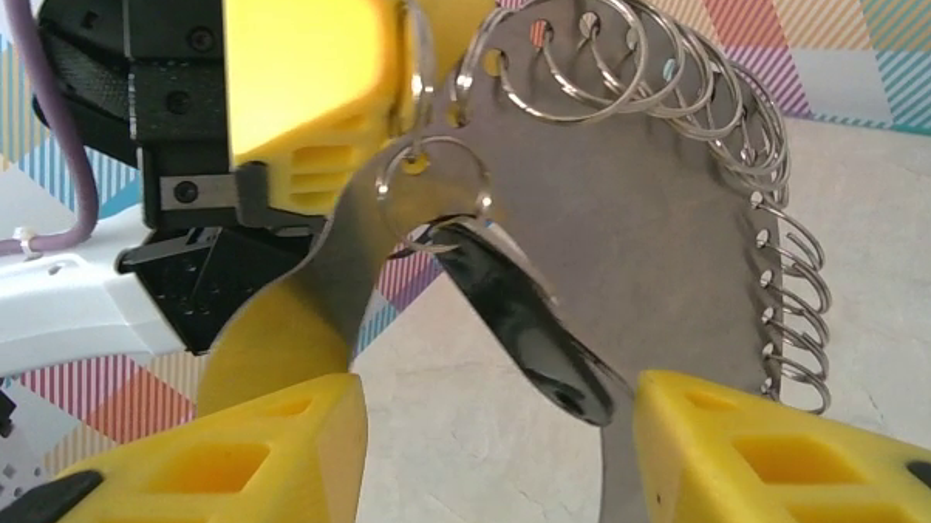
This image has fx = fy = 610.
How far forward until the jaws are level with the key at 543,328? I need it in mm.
12 mm
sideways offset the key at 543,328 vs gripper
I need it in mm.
right 8 mm
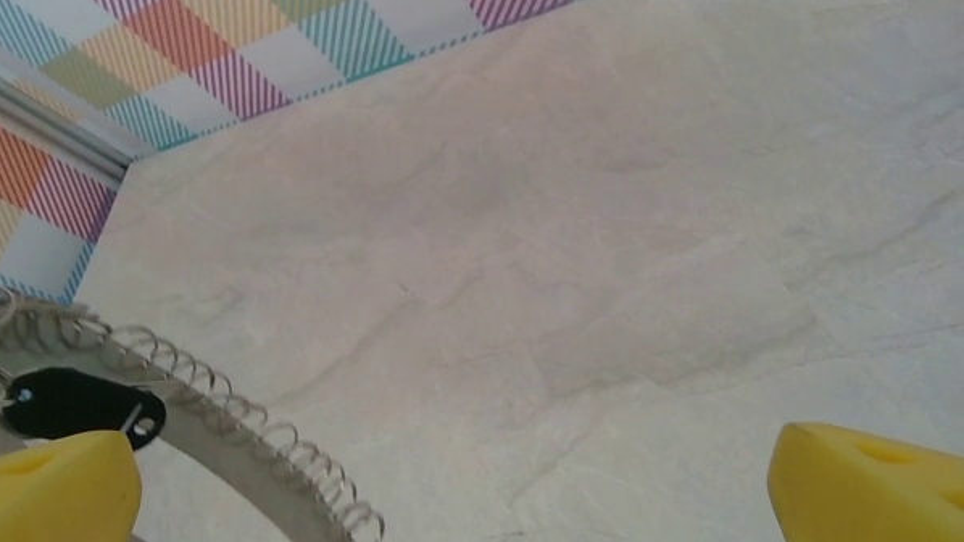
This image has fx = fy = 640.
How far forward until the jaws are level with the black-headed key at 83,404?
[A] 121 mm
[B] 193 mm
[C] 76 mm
[C]
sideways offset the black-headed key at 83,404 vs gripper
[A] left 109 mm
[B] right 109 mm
[A]
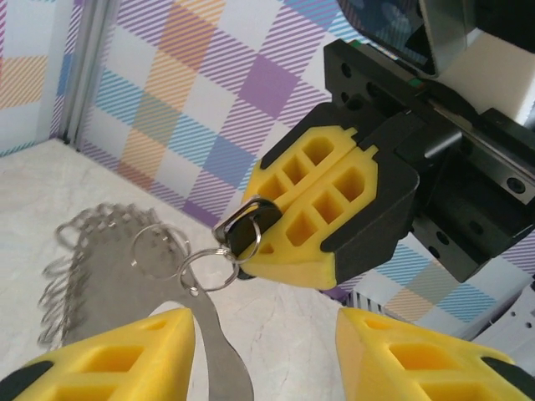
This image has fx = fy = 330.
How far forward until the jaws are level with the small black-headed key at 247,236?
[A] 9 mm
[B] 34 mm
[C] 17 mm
[B]
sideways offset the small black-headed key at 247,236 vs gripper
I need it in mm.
left 6 mm
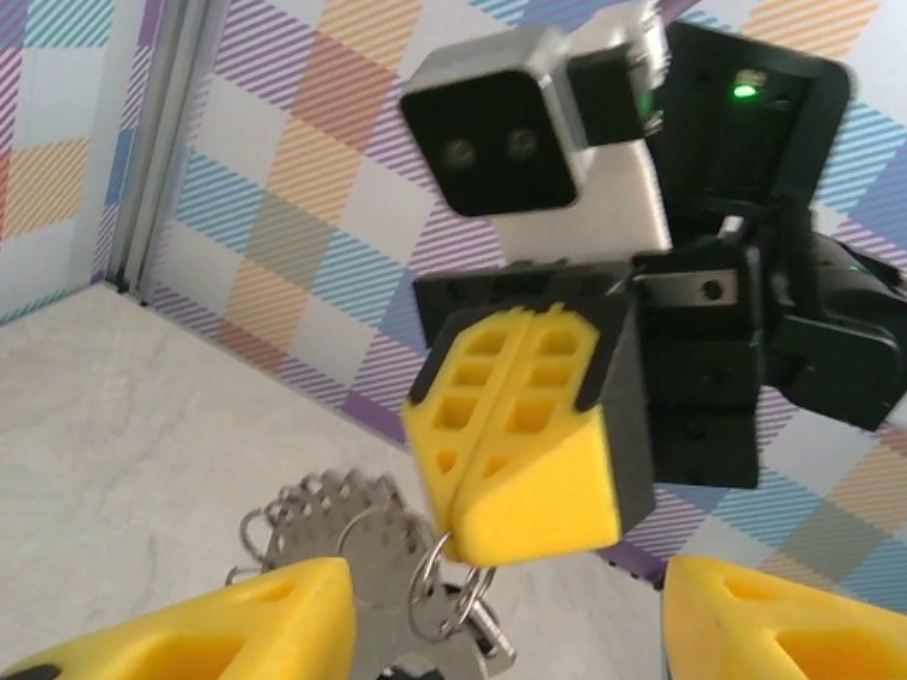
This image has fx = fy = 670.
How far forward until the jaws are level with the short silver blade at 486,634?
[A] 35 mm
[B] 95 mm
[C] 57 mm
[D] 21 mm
[A]
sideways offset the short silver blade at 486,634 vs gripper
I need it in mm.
left 4 mm
